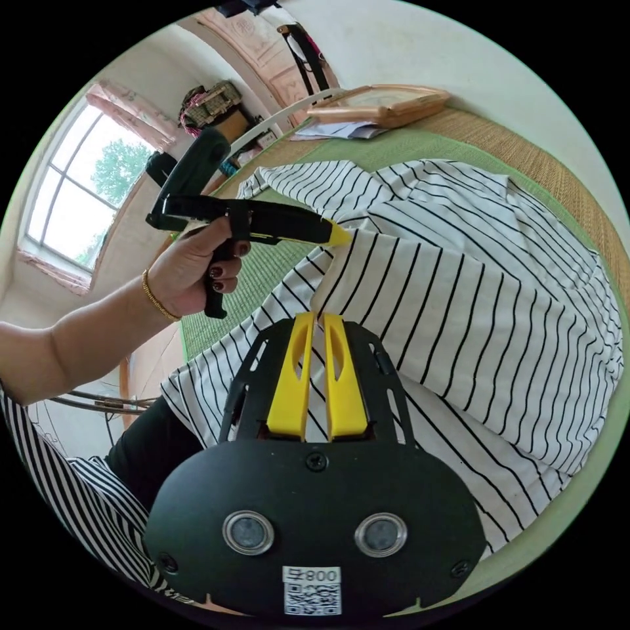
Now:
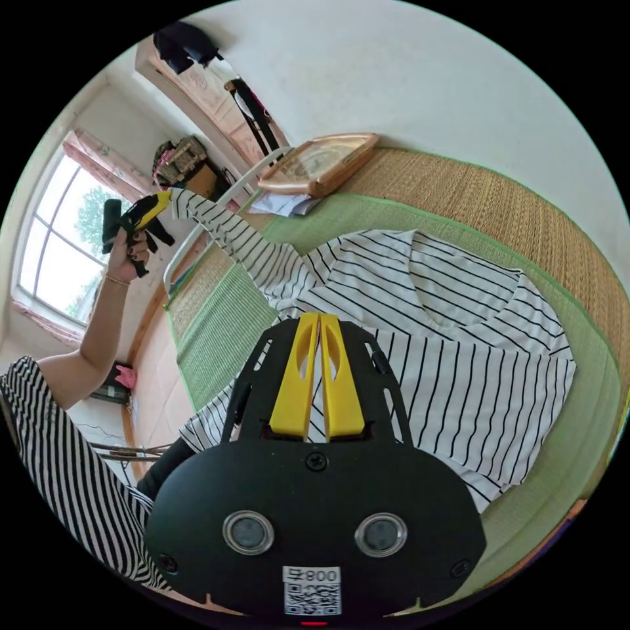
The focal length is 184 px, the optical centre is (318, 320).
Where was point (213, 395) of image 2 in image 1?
[214, 338]
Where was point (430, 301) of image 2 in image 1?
[534, 250]
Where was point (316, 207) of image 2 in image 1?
[382, 135]
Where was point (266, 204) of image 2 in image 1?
[315, 130]
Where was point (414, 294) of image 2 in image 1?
[520, 237]
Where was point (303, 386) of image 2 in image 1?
moved
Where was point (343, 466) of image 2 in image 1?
on the gripper
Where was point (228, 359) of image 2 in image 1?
[244, 289]
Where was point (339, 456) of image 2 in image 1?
on the gripper
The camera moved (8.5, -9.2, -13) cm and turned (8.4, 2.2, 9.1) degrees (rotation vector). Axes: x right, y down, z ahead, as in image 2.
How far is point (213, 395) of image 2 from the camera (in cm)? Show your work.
Same point in image 1: (214, 338)
Lens distortion: too large to triangulate
Depth by eye: about 43.5 cm
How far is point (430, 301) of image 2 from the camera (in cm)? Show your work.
Same point in image 1: (534, 250)
Lens distortion: too large to triangulate
Depth by eye: about 29.3 cm
